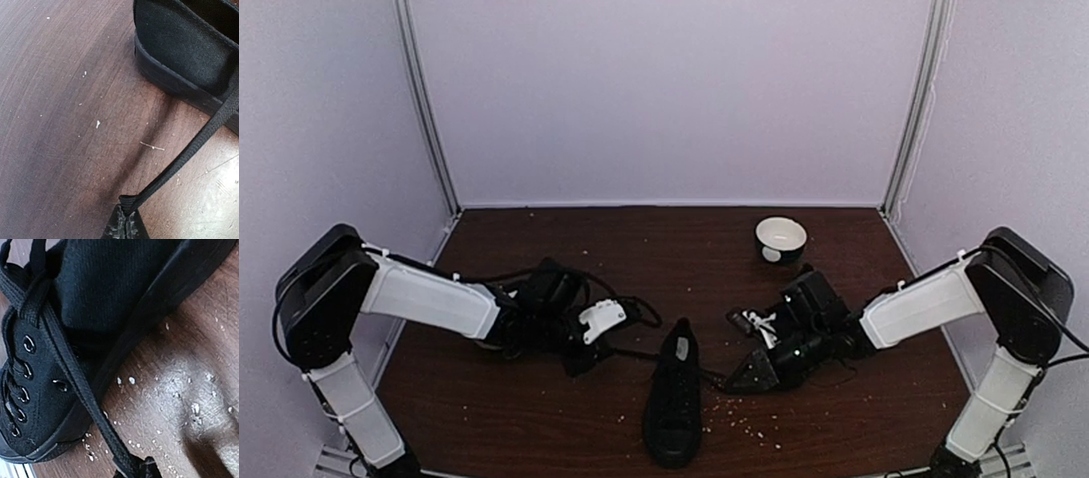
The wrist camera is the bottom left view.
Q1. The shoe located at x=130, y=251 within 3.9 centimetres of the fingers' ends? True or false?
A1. false

